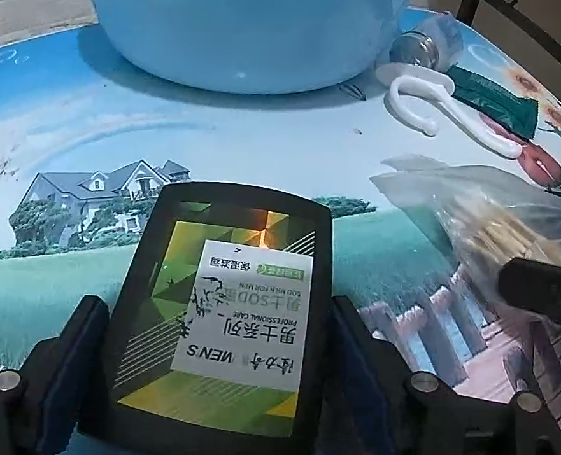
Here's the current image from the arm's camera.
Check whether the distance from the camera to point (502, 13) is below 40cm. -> no
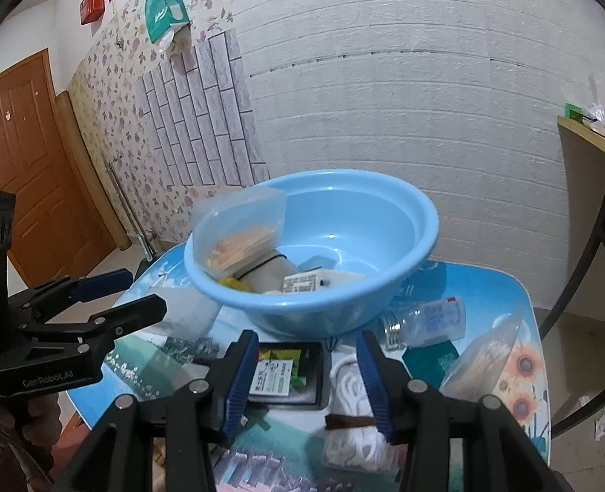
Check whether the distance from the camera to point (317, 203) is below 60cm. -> yes
